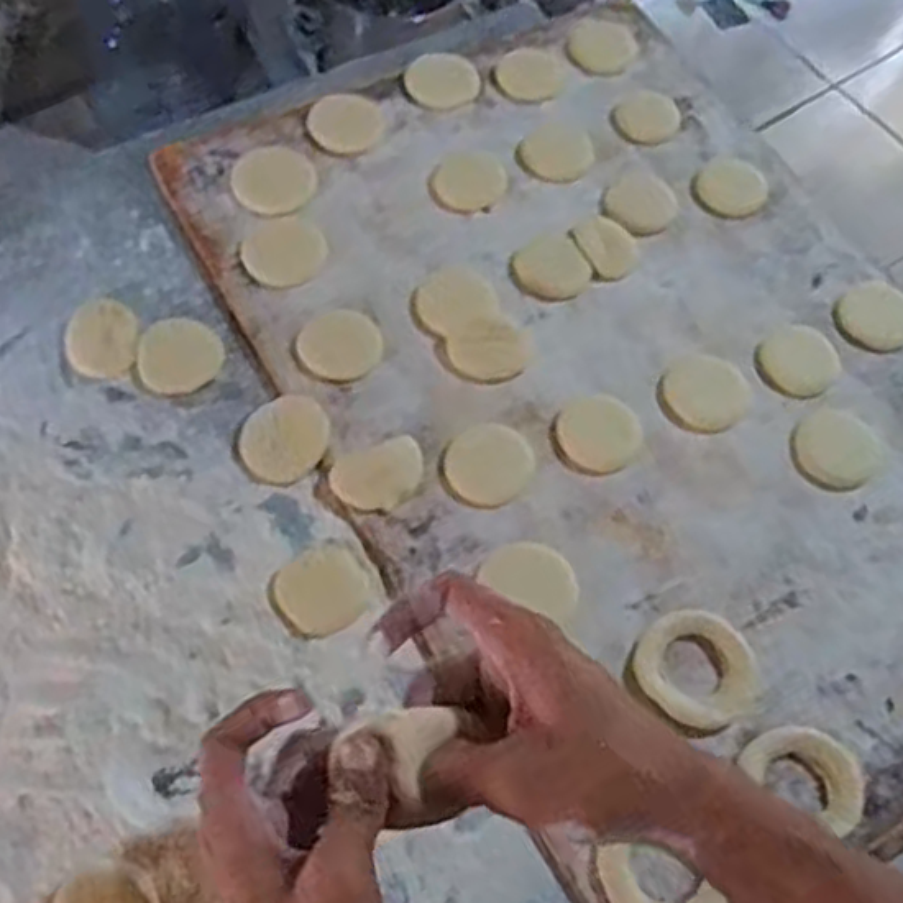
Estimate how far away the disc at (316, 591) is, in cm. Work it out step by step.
Edge pixels: (282, 619), (361, 563)
True size ≈ 5.4 cm
Apparent size = sqrt((361 - 282)^2 + (619 - 563)^2) = 97 px
Focal length ≈ 1010 px
Distance from the camera = focal length * true size / apparent size = 1010 * 5.4 / 97 = 56.2 cm
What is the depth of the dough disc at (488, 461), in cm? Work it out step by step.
Edge pixels: (440, 466), (536, 466)
True size ≈ 5.7 cm
Apparent size = 536 - 440 = 96 px
Distance from the camera = focal length * true size / apparent size = 1010 * 5.7 / 96 = 60.0 cm
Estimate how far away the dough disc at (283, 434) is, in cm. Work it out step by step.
Edge pixels: (236, 441), (329, 441)
True size ≈ 5.5 cm
Apparent size = 329 - 236 = 93 px
Distance from the camera = focal length * true size / apparent size = 1010 * 5.5 / 93 = 59.7 cm
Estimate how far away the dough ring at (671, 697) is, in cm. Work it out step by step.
Edge pixels: (652, 623), (744, 714)
True size ≈ 6.9 cm
Apparent size = sqrt((744 - 652)^2 + (714 - 623)^2) = 129 px
Distance from the camera = focal length * true size / apparent size = 1010 * 6.9 / 129 = 54.0 cm
